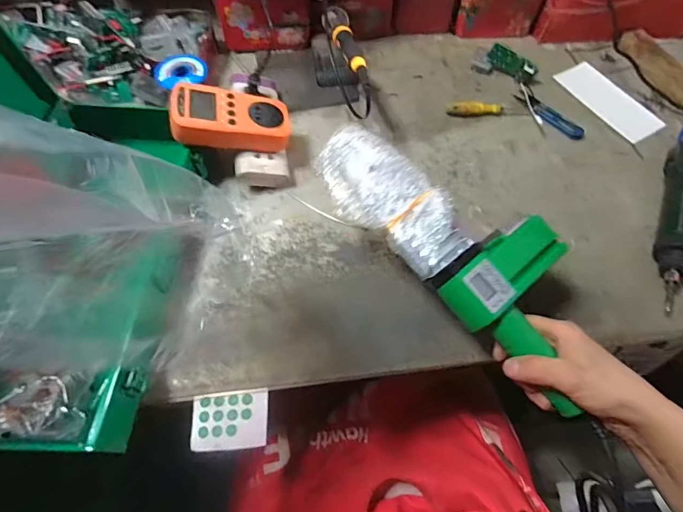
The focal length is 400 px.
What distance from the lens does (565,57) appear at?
1.958ft

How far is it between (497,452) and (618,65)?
60.0 centimetres

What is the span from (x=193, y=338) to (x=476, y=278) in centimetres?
28.5

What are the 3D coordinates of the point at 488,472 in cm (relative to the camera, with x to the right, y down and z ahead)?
(18.1, 26.3, 49.8)

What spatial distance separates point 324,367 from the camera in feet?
1.335

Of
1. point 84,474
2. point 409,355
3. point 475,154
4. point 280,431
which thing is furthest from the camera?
point 84,474

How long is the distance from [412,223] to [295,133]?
10.78 inches

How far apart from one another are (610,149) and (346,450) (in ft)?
1.785

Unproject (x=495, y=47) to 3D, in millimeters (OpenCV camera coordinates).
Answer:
(224, -304, 553)

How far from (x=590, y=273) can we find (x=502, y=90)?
29.4 centimetres

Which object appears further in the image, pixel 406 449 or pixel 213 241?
pixel 406 449

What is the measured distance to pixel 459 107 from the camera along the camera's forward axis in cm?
53.5

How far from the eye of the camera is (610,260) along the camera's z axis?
0.456 m

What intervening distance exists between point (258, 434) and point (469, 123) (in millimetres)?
466

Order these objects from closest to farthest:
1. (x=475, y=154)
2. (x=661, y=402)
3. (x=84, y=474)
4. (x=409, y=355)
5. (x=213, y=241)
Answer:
(x=661, y=402)
(x=409, y=355)
(x=213, y=241)
(x=475, y=154)
(x=84, y=474)

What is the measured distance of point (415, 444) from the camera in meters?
0.564

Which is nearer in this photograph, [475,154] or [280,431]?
[475,154]

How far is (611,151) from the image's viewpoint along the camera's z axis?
514 mm

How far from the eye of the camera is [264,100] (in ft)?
1.554

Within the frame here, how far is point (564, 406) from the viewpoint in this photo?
0.335 m

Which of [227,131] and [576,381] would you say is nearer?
[576,381]

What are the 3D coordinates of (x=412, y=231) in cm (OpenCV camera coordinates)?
(6.5, -2.3, 35.9)

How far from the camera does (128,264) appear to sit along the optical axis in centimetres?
33.8
